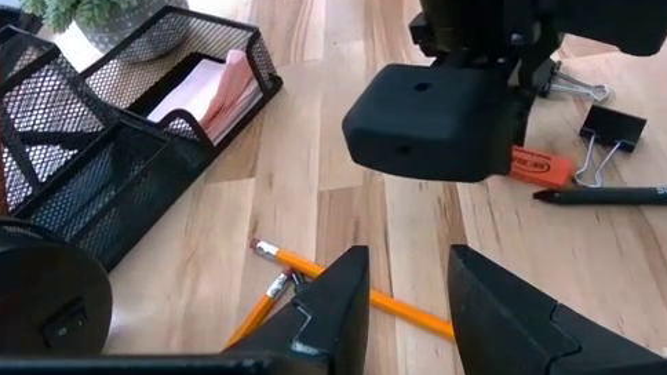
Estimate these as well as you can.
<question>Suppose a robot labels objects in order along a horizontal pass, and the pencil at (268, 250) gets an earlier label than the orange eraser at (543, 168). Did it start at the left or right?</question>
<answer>left</answer>
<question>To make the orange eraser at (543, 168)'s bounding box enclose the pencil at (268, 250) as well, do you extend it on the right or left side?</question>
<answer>left</answer>
